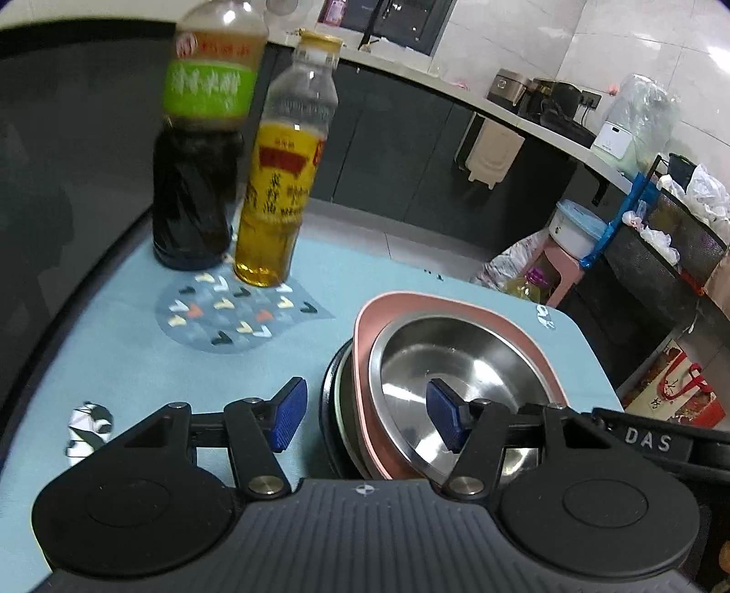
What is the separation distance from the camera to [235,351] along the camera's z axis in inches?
9.39

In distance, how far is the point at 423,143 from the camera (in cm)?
130.3

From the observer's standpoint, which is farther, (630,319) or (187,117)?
(630,319)

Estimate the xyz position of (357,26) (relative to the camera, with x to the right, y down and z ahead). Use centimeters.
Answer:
(-4.0, -147.4, 136.2)

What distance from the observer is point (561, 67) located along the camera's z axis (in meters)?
1.45

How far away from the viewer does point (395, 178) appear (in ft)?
4.62

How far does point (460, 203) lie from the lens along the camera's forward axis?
4.882 ft

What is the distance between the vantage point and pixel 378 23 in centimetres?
137.9

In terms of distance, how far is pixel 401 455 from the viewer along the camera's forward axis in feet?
0.41

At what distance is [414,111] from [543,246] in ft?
2.40

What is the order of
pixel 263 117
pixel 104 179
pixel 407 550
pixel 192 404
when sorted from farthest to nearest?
pixel 104 179 > pixel 263 117 > pixel 192 404 > pixel 407 550

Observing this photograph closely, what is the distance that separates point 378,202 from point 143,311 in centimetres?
135.7

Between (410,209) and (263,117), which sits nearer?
(263,117)

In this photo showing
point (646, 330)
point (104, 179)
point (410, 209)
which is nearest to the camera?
point (104, 179)

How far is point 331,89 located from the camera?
214 millimetres

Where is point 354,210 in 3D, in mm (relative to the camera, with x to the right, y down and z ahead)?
(-49, -426, 1506)

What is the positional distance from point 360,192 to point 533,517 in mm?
1499

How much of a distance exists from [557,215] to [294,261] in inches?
42.52

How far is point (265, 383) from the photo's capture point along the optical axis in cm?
22.7

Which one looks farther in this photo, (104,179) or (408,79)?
(408,79)

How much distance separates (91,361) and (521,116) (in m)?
1.72

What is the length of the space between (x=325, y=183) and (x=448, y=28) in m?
1.17

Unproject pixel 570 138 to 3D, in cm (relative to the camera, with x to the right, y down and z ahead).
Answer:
(78.1, -63.3, 101.6)
